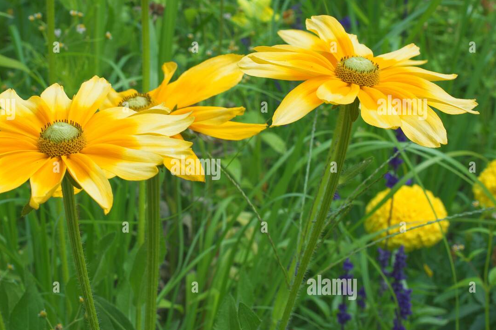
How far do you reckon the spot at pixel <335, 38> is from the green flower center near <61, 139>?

15 cm.

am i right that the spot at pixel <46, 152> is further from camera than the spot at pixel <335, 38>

No.

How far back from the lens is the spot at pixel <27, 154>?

43 cm.

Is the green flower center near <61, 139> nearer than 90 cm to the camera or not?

Yes.

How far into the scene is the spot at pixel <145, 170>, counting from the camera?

41 cm.

